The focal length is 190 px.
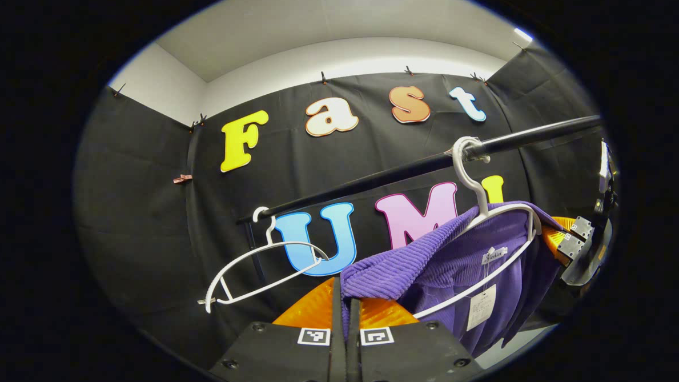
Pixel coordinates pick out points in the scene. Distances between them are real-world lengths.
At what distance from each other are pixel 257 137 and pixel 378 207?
636 mm

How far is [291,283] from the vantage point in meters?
0.669

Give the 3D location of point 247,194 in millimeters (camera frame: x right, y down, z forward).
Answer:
(-394, 14, 713)

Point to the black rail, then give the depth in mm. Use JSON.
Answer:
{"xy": [413, 168], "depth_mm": 191}

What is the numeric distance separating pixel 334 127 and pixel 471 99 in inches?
32.31

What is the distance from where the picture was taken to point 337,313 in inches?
3.09

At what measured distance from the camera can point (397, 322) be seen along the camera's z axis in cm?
6.7

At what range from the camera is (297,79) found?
3.051 ft

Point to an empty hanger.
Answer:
[258, 270]

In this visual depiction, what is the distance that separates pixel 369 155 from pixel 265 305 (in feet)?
2.992

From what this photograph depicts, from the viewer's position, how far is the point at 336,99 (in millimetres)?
761

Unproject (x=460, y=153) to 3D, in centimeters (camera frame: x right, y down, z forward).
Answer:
(12.3, -4.4, 15.3)

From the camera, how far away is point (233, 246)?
2.237 feet

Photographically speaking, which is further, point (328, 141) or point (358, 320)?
point (328, 141)

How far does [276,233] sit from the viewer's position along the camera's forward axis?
0.670 metres

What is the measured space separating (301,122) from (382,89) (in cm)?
44.3

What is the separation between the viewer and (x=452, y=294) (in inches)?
5.81

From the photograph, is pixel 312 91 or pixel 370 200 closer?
pixel 370 200

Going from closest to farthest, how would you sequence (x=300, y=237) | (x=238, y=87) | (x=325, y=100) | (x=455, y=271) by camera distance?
(x=455, y=271) → (x=300, y=237) → (x=325, y=100) → (x=238, y=87)
